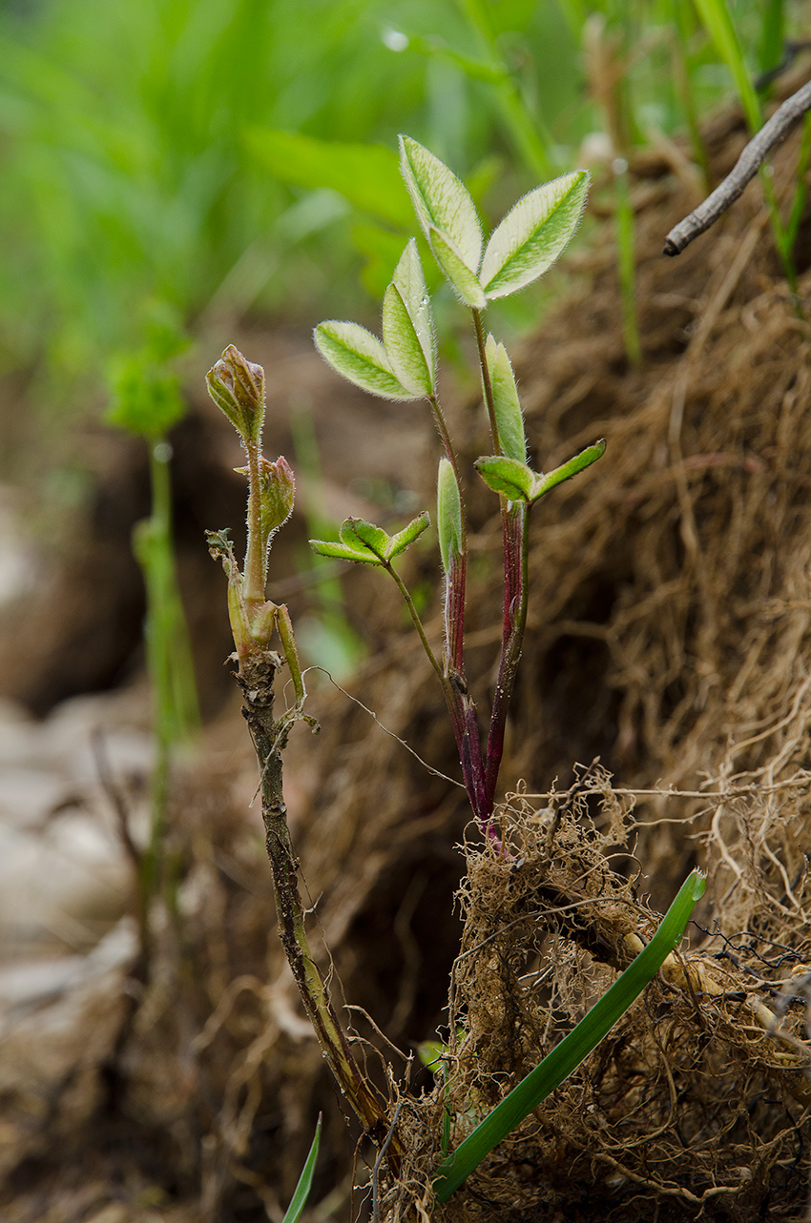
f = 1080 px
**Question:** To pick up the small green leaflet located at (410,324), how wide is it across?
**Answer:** 0.3 inches.

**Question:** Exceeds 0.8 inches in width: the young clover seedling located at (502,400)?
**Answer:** Yes.

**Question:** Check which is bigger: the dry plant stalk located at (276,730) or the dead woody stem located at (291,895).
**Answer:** The dry plant stalk.

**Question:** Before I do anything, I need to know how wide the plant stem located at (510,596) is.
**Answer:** 0.1 inches.

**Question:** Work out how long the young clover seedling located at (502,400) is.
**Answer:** 3.7 inches.

